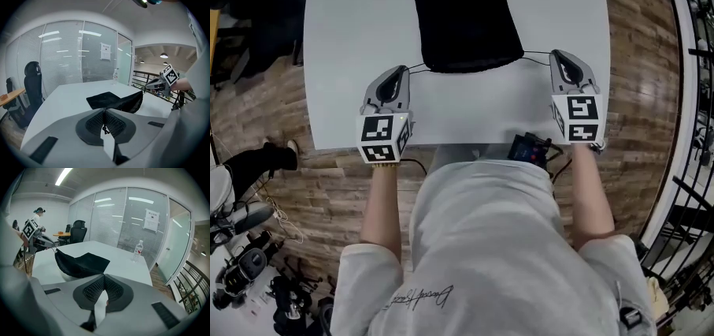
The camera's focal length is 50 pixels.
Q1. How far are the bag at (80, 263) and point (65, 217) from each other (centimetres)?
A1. Approximately 358.7 centimetres.

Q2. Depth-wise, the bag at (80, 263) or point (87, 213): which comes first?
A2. The bag at (80, 263).

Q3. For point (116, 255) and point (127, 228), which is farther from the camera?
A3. Point (127, 228).

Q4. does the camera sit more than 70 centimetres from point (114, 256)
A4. No.

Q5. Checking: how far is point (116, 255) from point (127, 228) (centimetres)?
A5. Approximately 90.4 centimetres.

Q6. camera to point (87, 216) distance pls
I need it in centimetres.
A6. Approximately 155.9 centimetres.

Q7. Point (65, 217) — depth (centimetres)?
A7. Approximately 218.0 centimetres.

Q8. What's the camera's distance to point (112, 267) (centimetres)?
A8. Approximately 35.3 centimetres.

